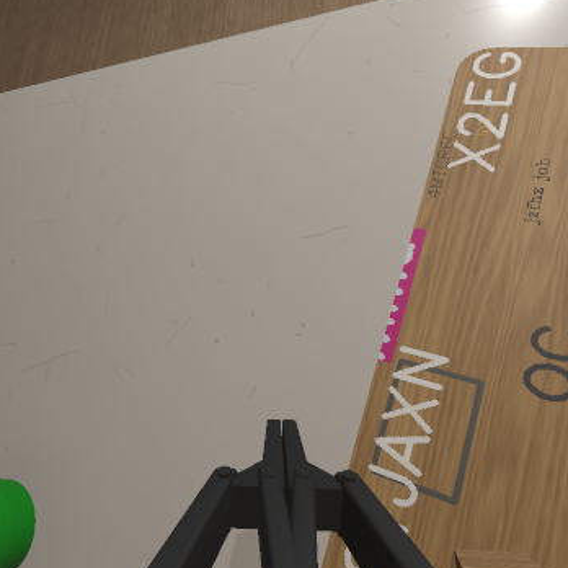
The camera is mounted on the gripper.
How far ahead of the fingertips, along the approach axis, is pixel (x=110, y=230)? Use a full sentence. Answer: The fingertips would draw level with pixel (x=110, y=230) after a forward move of 112mm.
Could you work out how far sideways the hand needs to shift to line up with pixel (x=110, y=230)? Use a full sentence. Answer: I need to move sideways to line up with pixel (x=110, y=230), and the move is 108mm to the left.
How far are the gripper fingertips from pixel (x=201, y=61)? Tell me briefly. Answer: The distance from the fingertips to pixel (x=201, y=61) is 253mm.
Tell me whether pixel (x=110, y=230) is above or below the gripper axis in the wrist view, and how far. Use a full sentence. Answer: Relative to where the jaws point in the wrist view, pixel (x=110, y=230) is 77mm up.
